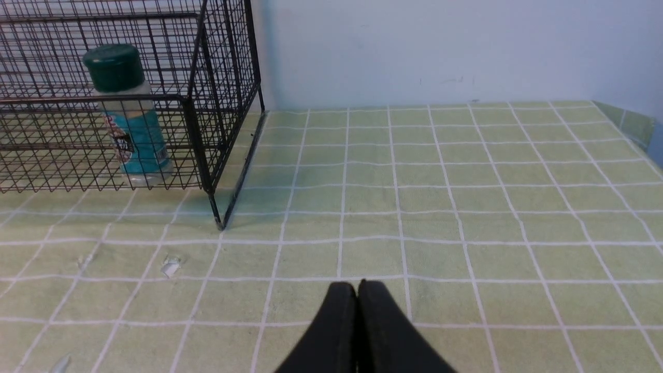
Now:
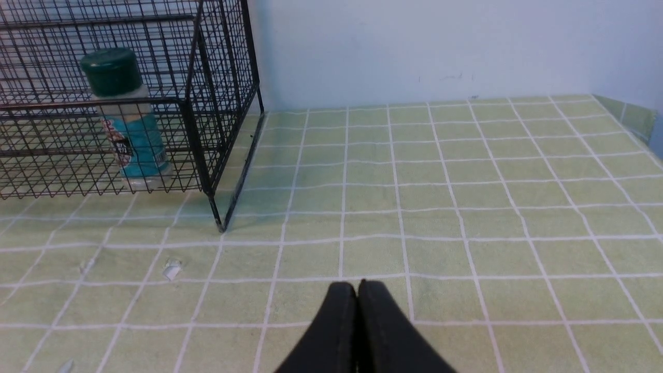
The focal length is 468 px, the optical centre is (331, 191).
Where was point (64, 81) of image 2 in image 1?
[65, 76]
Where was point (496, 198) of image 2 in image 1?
[495, 202]
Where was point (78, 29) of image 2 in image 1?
[81, 24]
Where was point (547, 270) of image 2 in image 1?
[544, 274]
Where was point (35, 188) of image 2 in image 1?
[35, 183]
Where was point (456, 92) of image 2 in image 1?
[457, 95]
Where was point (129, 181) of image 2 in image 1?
[129, 177]
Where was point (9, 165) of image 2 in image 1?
[9, 159]
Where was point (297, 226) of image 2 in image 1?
[296, 225]
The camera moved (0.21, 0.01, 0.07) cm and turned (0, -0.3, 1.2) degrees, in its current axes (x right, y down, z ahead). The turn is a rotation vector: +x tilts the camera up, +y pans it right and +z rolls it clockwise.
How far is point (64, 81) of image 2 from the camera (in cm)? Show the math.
In image 1: (65, 76)
Lens distortion: small
Without the rotation = (65, 76) rotated by (0, 0.3, -1.2) degrees = (66, 82)
Shift in x = 66 - 64 = 2 px, too small to triangulate
Estimated depth ≈ 62.2 cm
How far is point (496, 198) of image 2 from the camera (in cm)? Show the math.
In image 1: (495, 202)
Lens distortion: small
Without the rotation = (495, 202) rotated by (0, 0.3, -1.2) degrees = (498, 199)
Shift in x = 498 - 496 = 2 px, too small to triangulate
Estimated depth ≈ 44.7 cm
